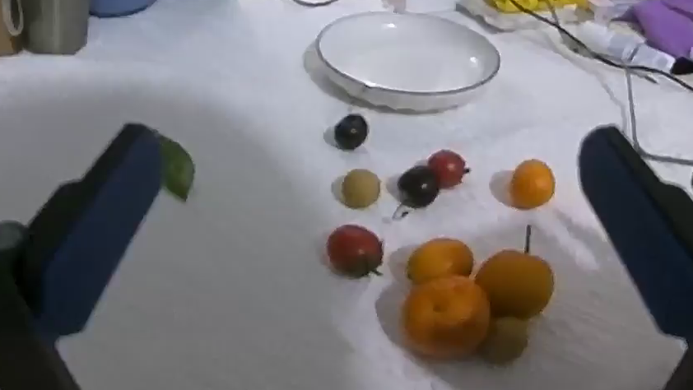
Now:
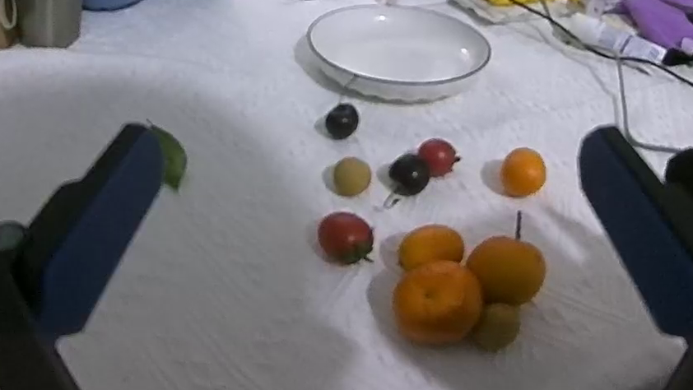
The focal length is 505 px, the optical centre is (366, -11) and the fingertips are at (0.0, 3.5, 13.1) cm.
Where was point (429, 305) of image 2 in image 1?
[438, 318]
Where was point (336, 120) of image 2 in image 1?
[345, 131]
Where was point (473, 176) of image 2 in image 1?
[483, 187]
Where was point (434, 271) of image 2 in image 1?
[443, 284]
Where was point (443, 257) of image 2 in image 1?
[452, 271]
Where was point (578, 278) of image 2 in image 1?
[587, 289]
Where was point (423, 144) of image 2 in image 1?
[433, 155]
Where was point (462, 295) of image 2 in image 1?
[471, 309]
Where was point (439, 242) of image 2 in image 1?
[448, 255]
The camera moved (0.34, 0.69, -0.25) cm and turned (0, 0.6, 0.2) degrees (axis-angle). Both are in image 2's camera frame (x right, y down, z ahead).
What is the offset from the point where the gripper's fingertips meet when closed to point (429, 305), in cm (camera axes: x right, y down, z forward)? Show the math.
Match in image 1: (438, 318)
Lens distortion: too large to triangulate
Estimated depth ≈ 20.0 cm
Right of the camera ≈ 2.9 cm
Down from the camera ≈ 14.7 cm
From the fingertips = (right, down, depth) − fingertips = (2.9, 14.7, 20.0) − (0.0, 3.5, 13.1) = (2.9, 11.2, 6.9) cm
Between the fingers? no
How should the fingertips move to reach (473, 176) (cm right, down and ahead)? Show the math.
Match in image 1: (483, 187)
Lens distortion: too large to triangulate
Estimated depth ≈ 34.0 cm
Right of the camera ≈ 7.7 cm
Down from the camera ≈ 13.5 cm
From the fingertips = (right, down, depth) − fingertips = (7.7, 13.5, 34.0) − (0.0, 3.5, 13.1) = (7.7, 10.0, 20.9) cm
Between the fingers? no
